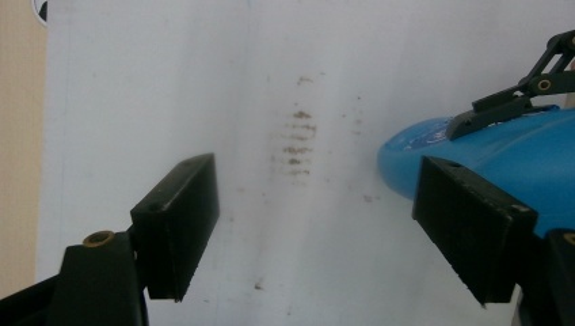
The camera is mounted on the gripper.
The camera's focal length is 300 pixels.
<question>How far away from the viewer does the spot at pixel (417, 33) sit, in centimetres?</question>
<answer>27.1 cm</answer>
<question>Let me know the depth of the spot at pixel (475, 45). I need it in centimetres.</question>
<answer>26.9 cm</answer>
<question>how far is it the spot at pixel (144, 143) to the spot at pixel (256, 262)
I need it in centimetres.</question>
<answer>16.6 cm</answer>
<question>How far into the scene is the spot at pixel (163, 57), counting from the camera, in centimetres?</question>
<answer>28.8 cm</answer>
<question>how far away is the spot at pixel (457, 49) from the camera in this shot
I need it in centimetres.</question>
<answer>27.0 cm</answer>
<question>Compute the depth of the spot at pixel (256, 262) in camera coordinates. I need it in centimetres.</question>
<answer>30.0 cm</answer>
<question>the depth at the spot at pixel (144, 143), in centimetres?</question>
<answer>29.7 cm</answer>
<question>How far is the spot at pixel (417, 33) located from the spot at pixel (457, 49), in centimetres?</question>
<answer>4.0 cm</answer>
